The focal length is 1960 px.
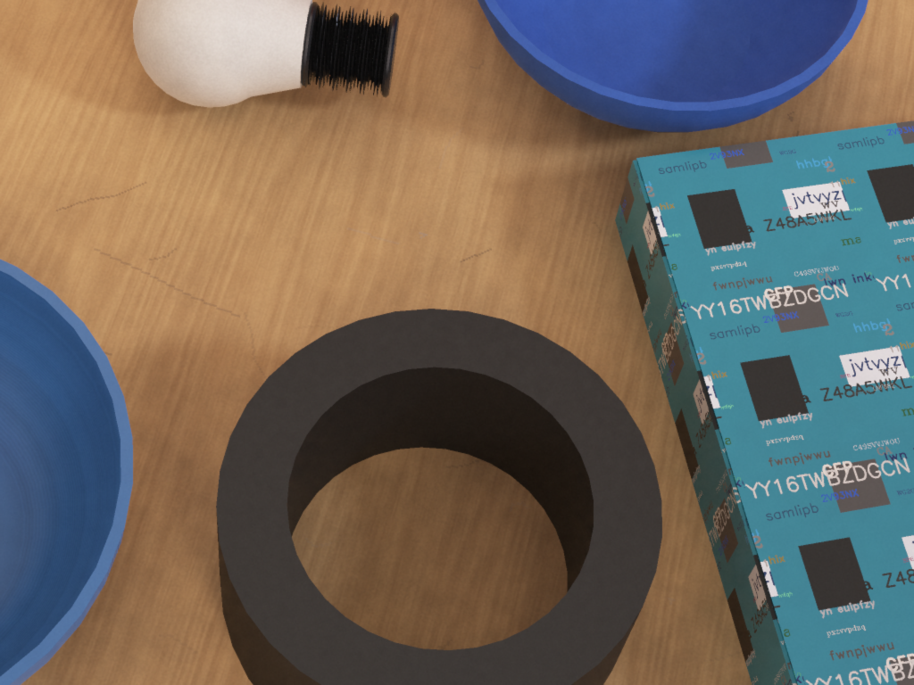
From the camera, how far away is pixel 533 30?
0.605m

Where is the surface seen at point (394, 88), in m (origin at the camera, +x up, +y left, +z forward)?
(0.078, 0.019, 0.600)

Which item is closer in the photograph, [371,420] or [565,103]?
[371,420]

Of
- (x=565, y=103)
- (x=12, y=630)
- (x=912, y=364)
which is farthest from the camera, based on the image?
(x=565, y=103)

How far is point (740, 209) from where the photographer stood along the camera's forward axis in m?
0.550

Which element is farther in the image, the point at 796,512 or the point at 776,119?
the point at 776,119

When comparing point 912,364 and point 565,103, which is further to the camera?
point 565,103

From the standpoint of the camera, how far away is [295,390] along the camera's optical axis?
1.621ft

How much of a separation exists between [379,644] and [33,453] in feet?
0.389

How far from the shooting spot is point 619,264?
577mm

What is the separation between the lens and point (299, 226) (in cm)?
57.3

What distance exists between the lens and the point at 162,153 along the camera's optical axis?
0.581 metres

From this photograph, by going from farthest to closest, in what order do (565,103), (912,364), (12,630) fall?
(565,103), (912,364), (12,630)

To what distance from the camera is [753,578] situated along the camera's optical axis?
503 mm

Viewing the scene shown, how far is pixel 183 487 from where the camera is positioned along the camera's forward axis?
0.531 metres

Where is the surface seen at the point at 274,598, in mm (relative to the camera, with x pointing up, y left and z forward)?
(-61, 44, 467)

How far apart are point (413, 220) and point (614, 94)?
0.071 metres

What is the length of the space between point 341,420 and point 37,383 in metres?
0.084

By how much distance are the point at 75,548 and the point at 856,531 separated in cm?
20.1

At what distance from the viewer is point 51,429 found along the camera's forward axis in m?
0.519

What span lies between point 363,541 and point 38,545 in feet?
0.281

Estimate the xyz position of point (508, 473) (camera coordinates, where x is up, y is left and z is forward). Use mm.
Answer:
(-36, -14, 541)
